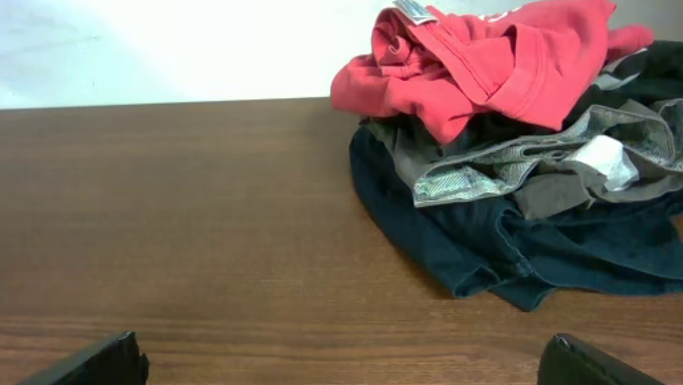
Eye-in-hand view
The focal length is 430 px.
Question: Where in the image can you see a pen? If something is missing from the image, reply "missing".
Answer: missing

Question: What's the range from the camera to the grey-patterned garment seen at <557, 158>? A rough figure will do. If something is missing from the image, reply "missing".
Answer: 296 mm.

Question: Tell me the distance between the camera and the point at <581, 240>. A rough figure will do.
Answer: 314 mm.

Question: What's the camera depth reading for the dark navy garment seen at <517, 243>? A rough figure will do. If something is missing from the image, reply "missing".
Answer: 305 mm.

